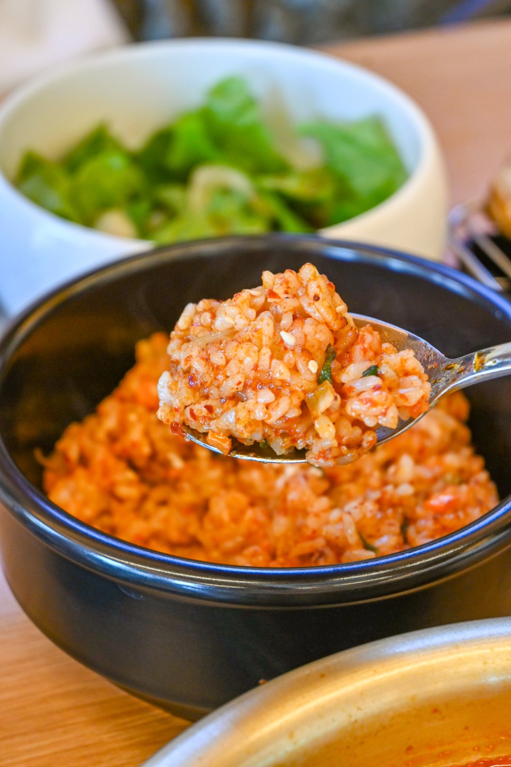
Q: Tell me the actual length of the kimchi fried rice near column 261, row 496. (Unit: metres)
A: Measured along its longest side, the kimchi fried rice near column 261, row 496 is about 0.11 m.
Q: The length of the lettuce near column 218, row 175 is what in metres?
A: The longest measurement of the lettuce near column 218, row 175 is around 0.14 m.
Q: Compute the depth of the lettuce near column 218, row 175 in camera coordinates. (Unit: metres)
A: The picture puts the lettuce near column 218, row 175 at a depth of 0.42 m.
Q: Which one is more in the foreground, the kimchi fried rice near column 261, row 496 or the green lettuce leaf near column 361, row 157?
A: Measured from the camera, the closer of the kimchi fried rice near column 261, row 496 and the green lettuce leaf near column 361, row 157 is the kimchi fried rice.
